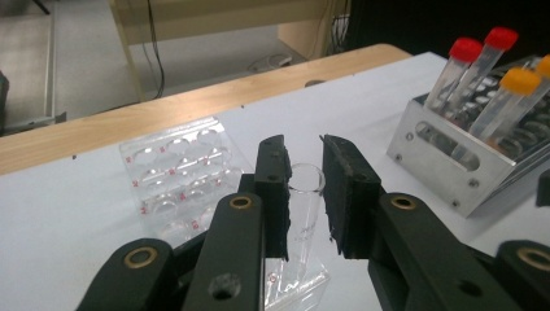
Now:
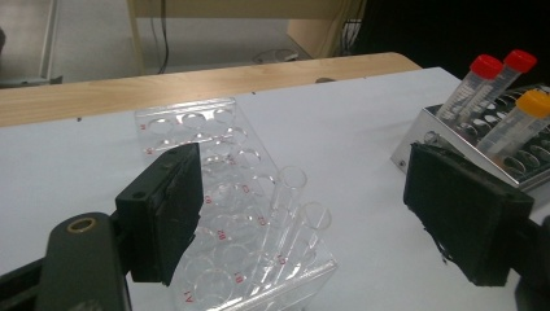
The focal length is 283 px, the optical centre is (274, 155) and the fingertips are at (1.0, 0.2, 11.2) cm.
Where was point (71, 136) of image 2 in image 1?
[66, 176]
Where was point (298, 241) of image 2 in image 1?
[289, 255]
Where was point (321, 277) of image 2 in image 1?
[315, 290]
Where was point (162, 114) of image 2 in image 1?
[146, 144]
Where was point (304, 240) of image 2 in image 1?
[294, 253]
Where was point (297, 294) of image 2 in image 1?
[296, 308]
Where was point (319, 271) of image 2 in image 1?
[310, 285]
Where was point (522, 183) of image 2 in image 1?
[519, 163]
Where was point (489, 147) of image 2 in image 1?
[482, 130]
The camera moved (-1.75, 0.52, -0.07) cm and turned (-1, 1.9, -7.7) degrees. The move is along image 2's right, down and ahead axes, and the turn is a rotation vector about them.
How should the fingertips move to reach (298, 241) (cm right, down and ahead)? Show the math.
Same point in image 1: (289, 255)
Lens distortion: small
Without the rotation = (289, 255) rotated by (1, -1.9, 7.7) degrees = (266, 250)
Disparity in x = 266 - 298 = -32 px
Pixels from centre = 266 - 274 = -8 px
Depth = (focal length * move right - pixels from centre * move ahead) / disparity = (283 * (-1.75) - (-8) * (-0.07)) / (-32) = (-495.25 - 0.56) / (-32) = -495.81 / (-32) = 15.5 cm
Right of the camera = (x - centre x) * depth / focal length = (298 - 274) * 15.5 / 283 = 1.3 cm
Down from the camera = (y - centre y) * depth / focal length = (241 - 155) * 15.5 / 283 = 4.7 cm
From the fingertips = (right, down, depth) - fingertips = (1.3, 4.7, 15.5) - (1.0, 0.2, 11.2) = (0.3, 4.5, 4.3) cm
Between the fingers? no
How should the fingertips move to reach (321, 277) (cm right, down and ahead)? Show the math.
Same point in image 1: (315, 290)
Lens distortion: small
Without the rotation = (315, 290) rotated by (1, -1.9, 7.7) degrees = (287, 287)
Disparity in x = 287 - 321 = -34 px
Pixels from centre = 287 - 274 = 13 px
Depth = (focal length * move right - pixels from centre * move ahead) / disparity = (283 * (-1.75) - 13 * (-0.07)) / (-34) = (-495.25 - (-0.91)) / (-34) = -494.34 / (-34) = 14.5 cm
Right of the camera = (x - centre x) * depth / focal length = (321 - 274) * 14.5 / 283 = 2.4 cm
Down from the camera = (y - centre y) * depth / focal length = (277 - 155) * 14.5 / 283 = 6.3 cm
From the fingertips = (right, down, depth) - fingertips = (2.4, 6.3, 14.5) - (1.0, 0.2, 11.2) = (1.4, 6.1, 3.3) cm
Between the fingers? no
